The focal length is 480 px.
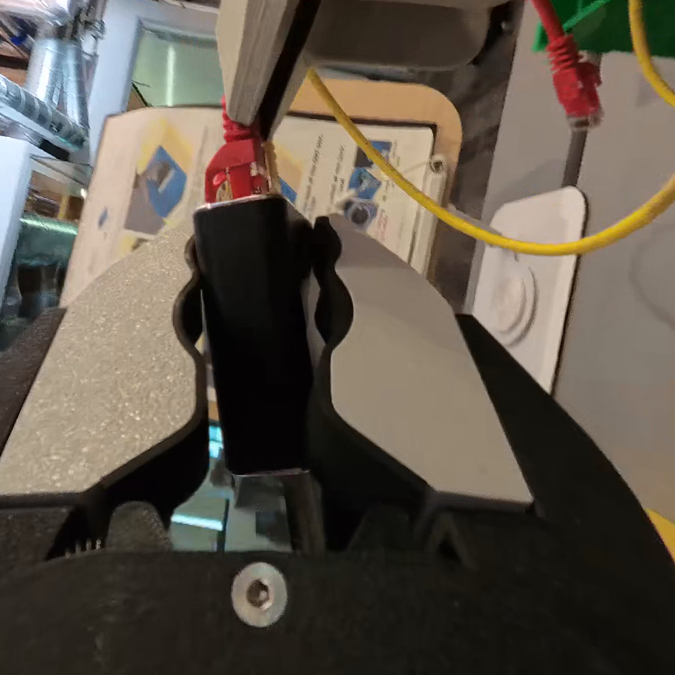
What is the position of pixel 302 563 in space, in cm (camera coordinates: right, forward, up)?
(-0.5, 5.7, -2.3)

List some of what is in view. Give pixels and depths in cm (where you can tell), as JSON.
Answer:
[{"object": "instruction board", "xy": [402, 152]}, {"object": "yellow cord", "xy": [501, 240]}, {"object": "white plate", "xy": [526, 278], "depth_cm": 50.3}, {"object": "small black switch", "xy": [252, 340], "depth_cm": 10.4}, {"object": "red ethernet plug", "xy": [236, 172], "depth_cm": 10.3}]

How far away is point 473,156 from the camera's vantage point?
8.220 feet

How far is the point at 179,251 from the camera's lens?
0.103 metres

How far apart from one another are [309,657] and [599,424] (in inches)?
15.80

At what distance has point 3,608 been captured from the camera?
0.161 feet

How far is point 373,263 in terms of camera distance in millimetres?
109

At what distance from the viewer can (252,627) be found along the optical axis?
0.174ft

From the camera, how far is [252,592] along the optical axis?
5.7 cm

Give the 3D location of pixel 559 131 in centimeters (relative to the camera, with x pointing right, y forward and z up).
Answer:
(21.8, 49.5, 21.5)

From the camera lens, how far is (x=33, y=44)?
9.124 ft

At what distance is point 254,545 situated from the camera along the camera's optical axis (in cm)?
533.6
